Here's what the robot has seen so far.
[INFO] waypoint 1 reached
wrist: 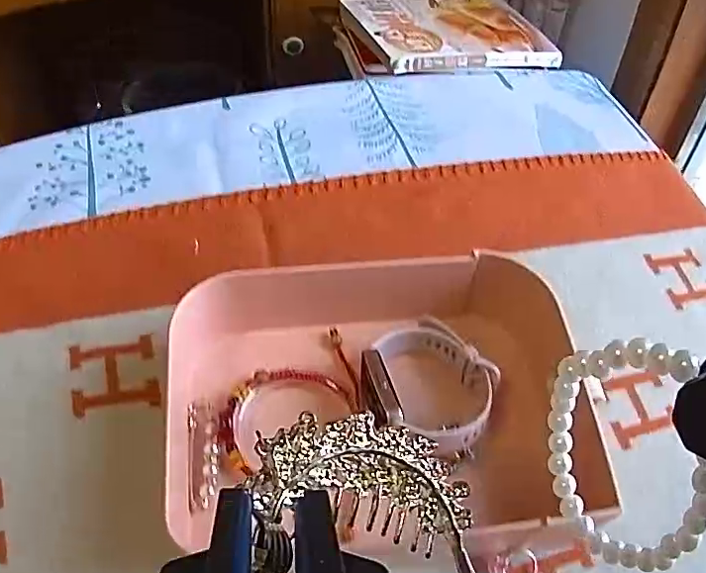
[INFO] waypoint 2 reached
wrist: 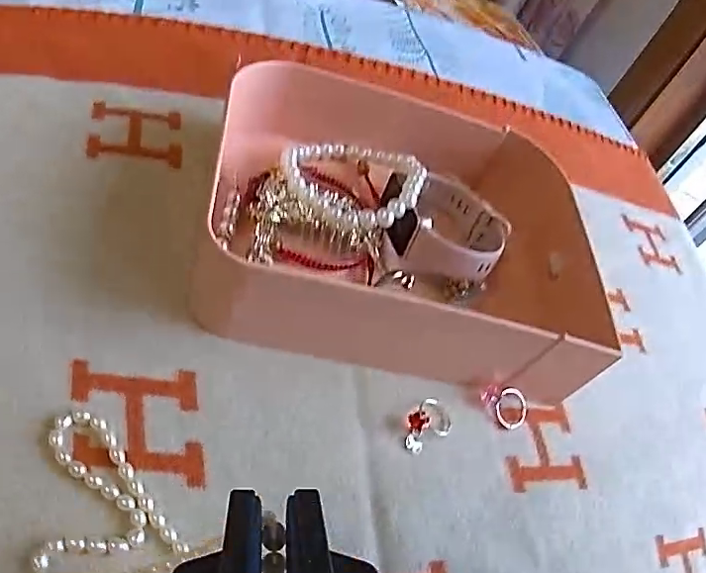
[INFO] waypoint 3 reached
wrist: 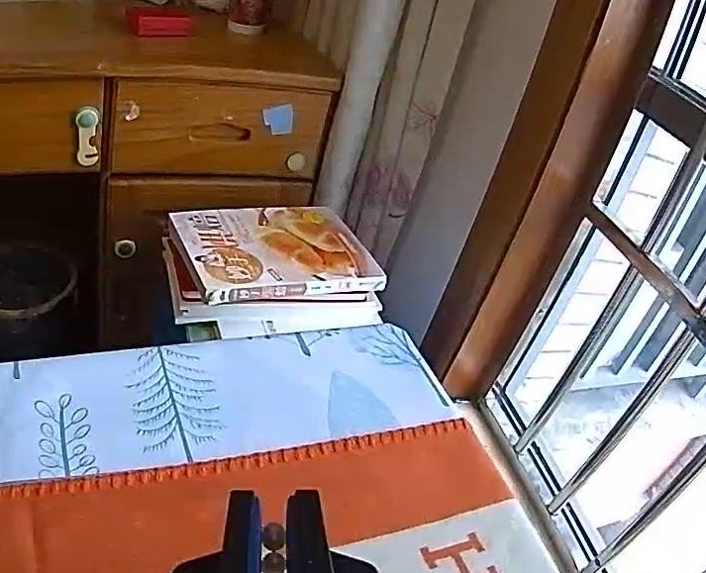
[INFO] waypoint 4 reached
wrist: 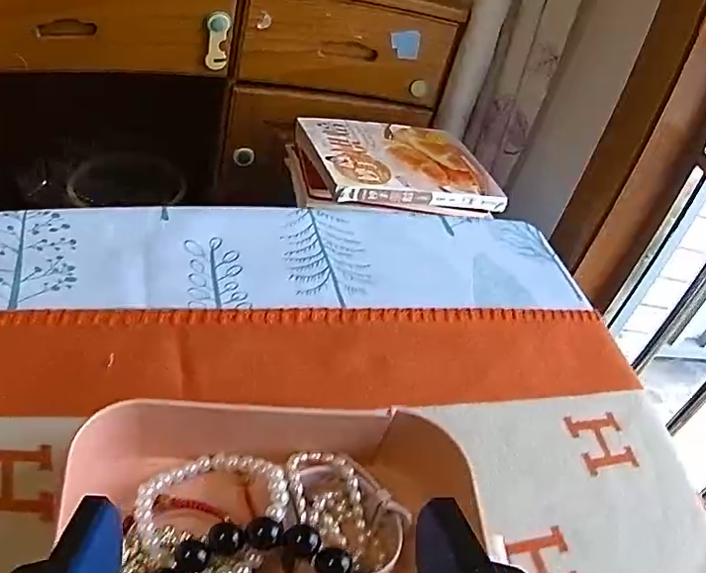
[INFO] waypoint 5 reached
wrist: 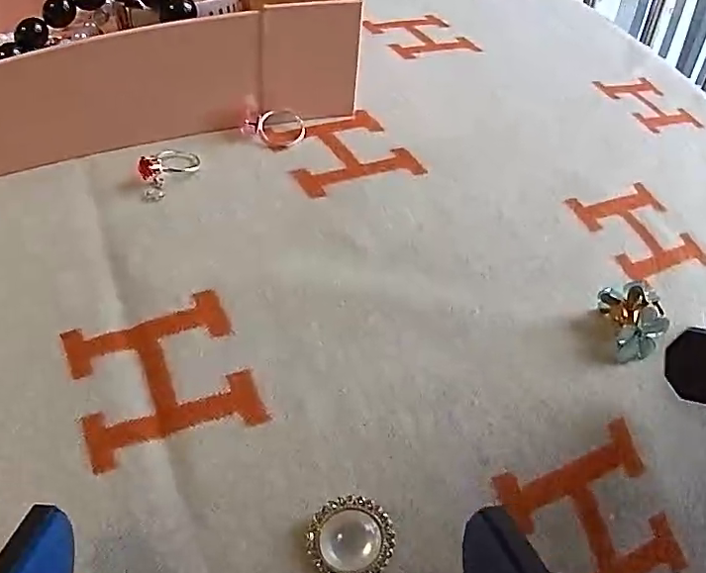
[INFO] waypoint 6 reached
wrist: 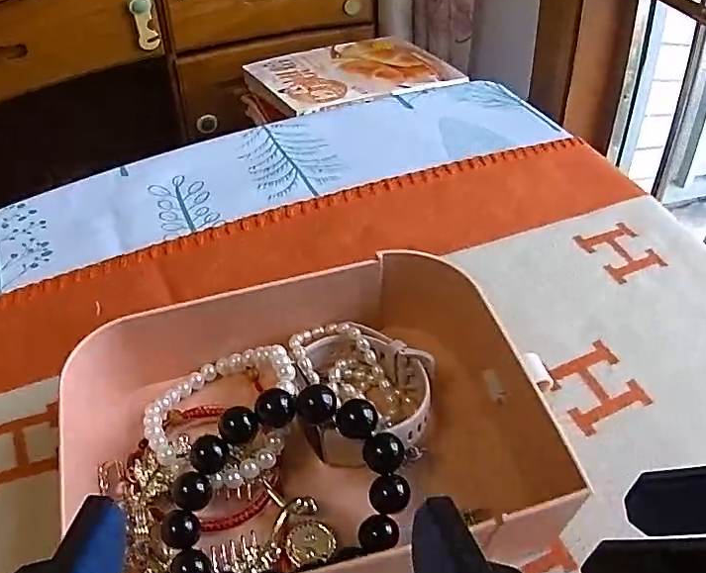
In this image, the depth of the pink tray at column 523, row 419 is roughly 0.224 m.
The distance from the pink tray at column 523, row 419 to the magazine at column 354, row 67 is 0.633 m.
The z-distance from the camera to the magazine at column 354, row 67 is 0.760 m.
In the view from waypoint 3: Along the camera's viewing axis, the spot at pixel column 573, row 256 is 0.855 m out.
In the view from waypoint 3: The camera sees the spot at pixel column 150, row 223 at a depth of 0.917 m.
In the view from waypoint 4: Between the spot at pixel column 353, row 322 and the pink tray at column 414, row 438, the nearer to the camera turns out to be the pink tray at column 414, row 438.
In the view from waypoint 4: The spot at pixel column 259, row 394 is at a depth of 0.324 m.
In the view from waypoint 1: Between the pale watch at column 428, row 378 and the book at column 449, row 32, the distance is 0.563 m.
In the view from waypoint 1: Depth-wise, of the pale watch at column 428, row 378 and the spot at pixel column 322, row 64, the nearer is the pale watch at column 428, row 378.
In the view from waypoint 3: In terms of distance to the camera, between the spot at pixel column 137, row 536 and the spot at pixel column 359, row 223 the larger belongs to the spot at pixel column 359, row 223.
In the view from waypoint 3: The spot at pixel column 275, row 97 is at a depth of 0.866 m.
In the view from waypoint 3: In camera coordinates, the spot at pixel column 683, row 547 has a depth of 0.629 m.
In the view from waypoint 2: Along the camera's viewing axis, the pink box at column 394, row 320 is 0.221 m out.
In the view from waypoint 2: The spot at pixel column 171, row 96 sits 0.300 m from the camera.
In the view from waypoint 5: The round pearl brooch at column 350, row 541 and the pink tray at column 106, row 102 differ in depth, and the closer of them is the round pearl brooch.
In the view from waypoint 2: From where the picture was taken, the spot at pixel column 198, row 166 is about 0.277 m away.
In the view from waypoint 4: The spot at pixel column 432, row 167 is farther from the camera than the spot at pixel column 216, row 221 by 0.351 m.
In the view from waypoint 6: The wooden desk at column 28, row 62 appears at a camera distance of 0.758 m.
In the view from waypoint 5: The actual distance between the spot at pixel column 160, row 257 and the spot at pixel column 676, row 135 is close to 0.241 m.
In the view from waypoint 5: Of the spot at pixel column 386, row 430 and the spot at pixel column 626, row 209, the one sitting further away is the spot at pixel column 626, row 209.
